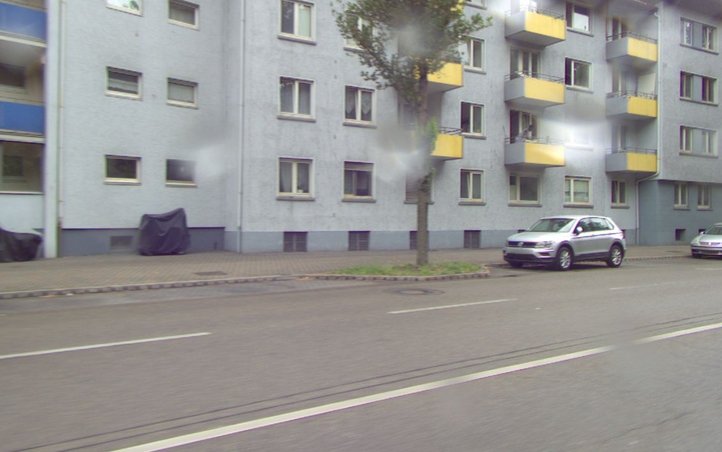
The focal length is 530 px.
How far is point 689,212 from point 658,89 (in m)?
6.81

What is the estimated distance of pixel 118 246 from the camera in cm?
1612

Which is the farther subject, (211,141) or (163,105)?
(211,141)

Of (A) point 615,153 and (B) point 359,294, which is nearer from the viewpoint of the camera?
(B) point 359,294

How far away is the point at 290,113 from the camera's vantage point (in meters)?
18.4

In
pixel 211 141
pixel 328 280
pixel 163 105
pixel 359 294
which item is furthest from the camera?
pixel 211 141

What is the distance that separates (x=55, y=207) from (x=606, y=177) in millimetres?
25073

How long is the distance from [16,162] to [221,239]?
6.93 m

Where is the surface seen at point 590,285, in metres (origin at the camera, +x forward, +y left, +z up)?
(11.35, -4.64, -1.17)

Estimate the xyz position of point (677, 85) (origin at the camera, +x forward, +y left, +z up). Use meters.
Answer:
(29.97, -16.86, 7.25)

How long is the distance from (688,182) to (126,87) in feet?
93.5

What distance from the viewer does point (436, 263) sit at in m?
14.2

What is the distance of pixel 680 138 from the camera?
29816mm

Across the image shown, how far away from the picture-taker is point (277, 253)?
16.6 metres

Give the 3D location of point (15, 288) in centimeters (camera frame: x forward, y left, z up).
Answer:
(943, 648, -113)

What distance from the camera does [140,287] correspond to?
1073 centimetres

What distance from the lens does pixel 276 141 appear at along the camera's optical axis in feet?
59.3

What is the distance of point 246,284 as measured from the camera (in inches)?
438

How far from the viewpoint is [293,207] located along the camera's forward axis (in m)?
18.5

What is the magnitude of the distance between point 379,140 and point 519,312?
13.2 m

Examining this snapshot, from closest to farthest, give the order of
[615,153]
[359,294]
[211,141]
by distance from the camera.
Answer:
[359,294] → [211,141] → [615,153]

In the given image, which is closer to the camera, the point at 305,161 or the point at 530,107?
the point at 305,161

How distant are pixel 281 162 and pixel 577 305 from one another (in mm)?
12125
